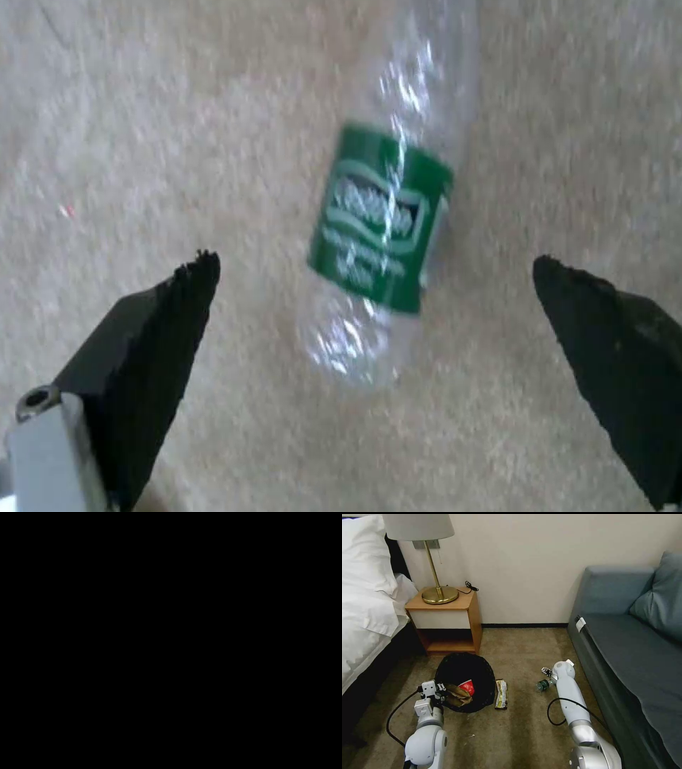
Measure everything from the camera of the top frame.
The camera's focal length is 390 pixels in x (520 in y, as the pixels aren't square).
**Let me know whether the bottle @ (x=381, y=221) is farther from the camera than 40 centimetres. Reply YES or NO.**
NO.

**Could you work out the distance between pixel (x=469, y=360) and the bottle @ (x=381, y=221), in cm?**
approx 9.2 centimetres

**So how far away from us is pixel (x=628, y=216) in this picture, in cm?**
18.9 centimetres, roughly.

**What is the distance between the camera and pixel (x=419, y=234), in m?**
The camera is 0.174 metres from pixel (x=419, y=234).

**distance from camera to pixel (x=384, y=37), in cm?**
It's 18.8 centimetres away.

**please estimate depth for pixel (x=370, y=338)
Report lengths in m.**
Its depth is about 0.177 metres.

